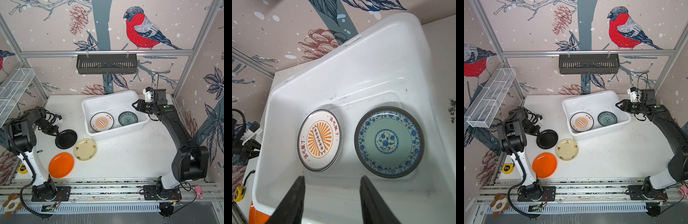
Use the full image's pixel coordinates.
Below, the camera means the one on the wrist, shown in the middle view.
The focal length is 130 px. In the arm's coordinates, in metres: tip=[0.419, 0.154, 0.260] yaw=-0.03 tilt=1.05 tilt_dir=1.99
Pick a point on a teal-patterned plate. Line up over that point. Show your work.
Teal-patterned plate: at (389, 141)
Where the gripper would land: (396, 174)
Error right in the picture ≈ -0.004 m
Error up in the picture ≈ 0.066 m
Picture right, in the arm's axes = (cos(yaw), sin(yaw)) = (cos(-0.03), sin(-0.03)) = (1.000, -0.030)
Picture up, in the arm's axes = (-sin(yaw), cos(yaw)) = (0.030, 1.000)
Move = error right × picture right + error up × picture up = -0.004 × (1.000, -0.030) + 0.066 × (0.030, 1.000) = (-0.002, 0.066) m
Target = tip + move = (0.419, 0.154) + (-0.002, 0.066) = (0.417, 0.220) m
Distance to move = √((-0.002)² + 0.066²) = 0.066 m
Lined up before the move (within 0.02 m)? 0.066 ≥ 0.02, so no
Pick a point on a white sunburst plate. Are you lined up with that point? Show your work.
White sunburst plate: at (320, 140)
Where the gripper would land: (396, 174)
Error right in the picture ≈ -0.205 m
Error up in the picture ≈ 0.091 m
Picture right, in the arm's axes = (cos(yaw), sin(yaw)) = (cos(-0.03), sin(-0.03)) = (1.000, -0.030)
Picture up, in the arm's axes = (-sin(yaw), cos(yaw)) = (0.030, 1.000)
Move = error right × picture right + error up × picture up = -0.205 × (1.000, -0.030) + 0.091 × (0.030, 1.000) = (-0.202, 0.097) m
Target = tip + move = (0.419, 0.154) + (-0.202, 0.097) = (0.217, 0.251) m
Distance to move = √((-0.202)² + 0.097²) = 0.224 m
Lined up (within 0.02 m)? 0.224 ≥ 0.02, so no
